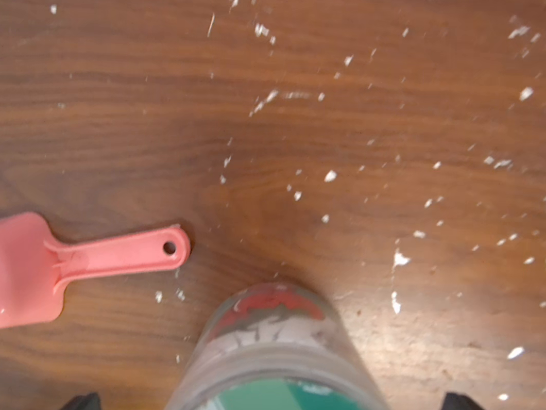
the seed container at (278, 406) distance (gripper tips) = 0.8cm
